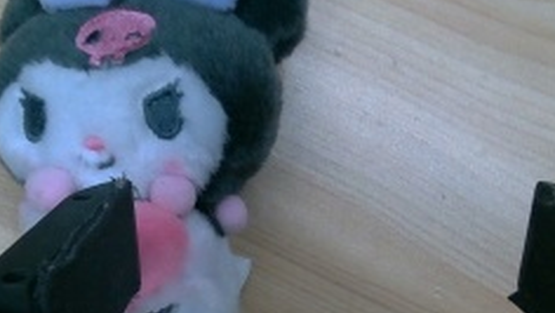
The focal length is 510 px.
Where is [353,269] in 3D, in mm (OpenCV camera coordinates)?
(24, 36, 161)

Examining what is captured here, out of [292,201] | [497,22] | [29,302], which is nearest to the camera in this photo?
[29,302]

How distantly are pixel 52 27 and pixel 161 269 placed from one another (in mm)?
64

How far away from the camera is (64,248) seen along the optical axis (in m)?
0.070

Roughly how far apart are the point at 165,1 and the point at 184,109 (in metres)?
0.029

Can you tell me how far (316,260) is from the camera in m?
0.160

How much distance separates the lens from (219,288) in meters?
0.114

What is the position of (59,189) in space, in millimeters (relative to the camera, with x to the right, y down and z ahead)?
(-48, 7, 113)

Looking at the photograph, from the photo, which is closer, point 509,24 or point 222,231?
point 222,231

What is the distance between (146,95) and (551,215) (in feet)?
0.275

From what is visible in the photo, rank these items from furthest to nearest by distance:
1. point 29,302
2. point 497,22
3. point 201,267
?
point 497,22 → point 201,267 → point 29,302

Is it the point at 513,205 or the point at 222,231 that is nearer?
the point at 222,231

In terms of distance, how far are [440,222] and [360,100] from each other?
4.9cm

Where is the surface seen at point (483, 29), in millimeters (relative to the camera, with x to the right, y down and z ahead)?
(73, -45, 183)

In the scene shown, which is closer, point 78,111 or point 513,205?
point 78,111

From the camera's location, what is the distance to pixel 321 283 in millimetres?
159

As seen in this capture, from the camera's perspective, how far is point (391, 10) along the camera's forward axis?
18.1 centimetres

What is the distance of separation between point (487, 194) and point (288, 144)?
0.229 feet

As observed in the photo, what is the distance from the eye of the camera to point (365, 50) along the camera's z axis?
0.578ft

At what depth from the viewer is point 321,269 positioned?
160 mm

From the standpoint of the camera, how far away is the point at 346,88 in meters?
0.173

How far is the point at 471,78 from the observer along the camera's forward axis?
0.587 feet
